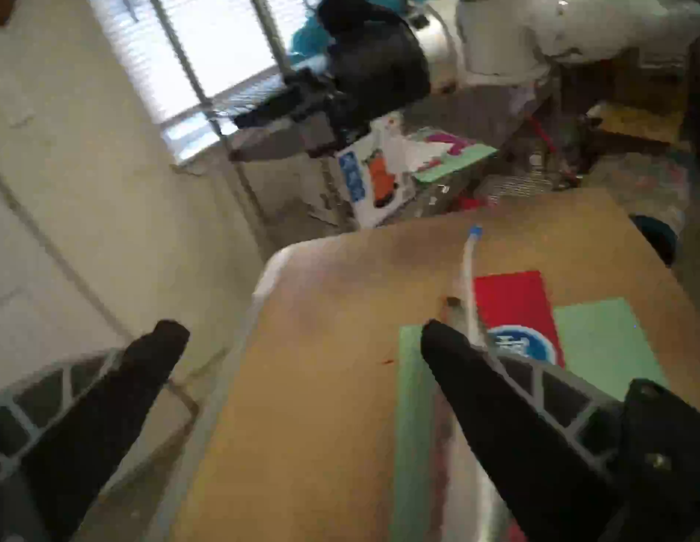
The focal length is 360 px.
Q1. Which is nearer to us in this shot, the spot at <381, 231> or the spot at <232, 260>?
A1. The spot at <381, 231>, I think.

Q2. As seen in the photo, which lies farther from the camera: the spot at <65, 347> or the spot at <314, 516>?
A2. The spot at <65, 347>.

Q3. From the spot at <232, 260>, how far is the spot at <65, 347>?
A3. 22.1 inches

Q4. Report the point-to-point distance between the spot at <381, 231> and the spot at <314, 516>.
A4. Straight line: 15.1 inches.

